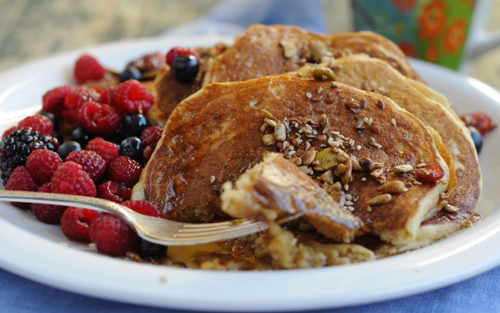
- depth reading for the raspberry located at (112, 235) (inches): 10.3
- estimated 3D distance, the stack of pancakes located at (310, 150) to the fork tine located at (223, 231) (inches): 1.9
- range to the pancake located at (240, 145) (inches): 11.4
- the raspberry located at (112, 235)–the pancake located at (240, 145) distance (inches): 2.4
